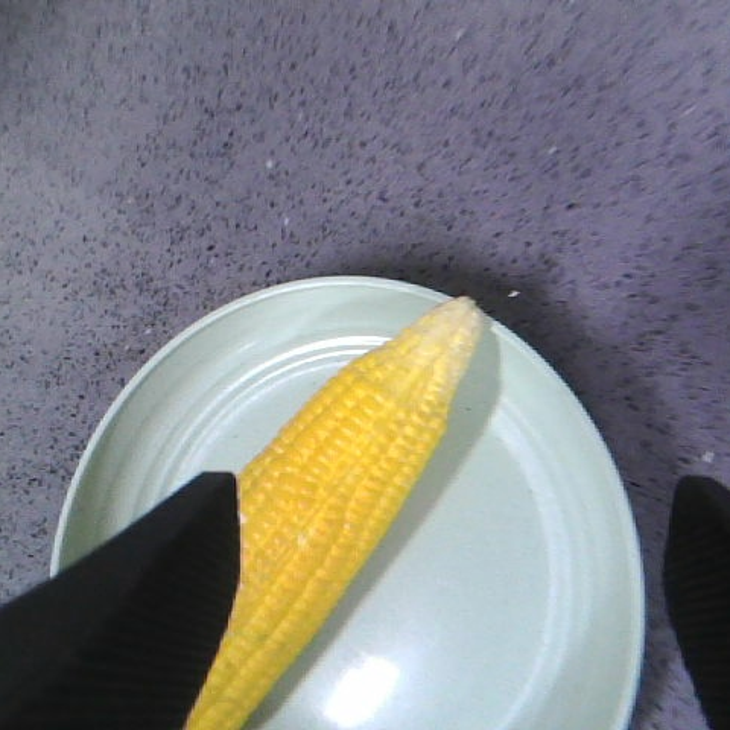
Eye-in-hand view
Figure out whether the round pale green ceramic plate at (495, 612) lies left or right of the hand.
right
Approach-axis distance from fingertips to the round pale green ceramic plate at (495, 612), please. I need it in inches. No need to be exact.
4
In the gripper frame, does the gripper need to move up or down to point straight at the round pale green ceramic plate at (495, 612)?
down
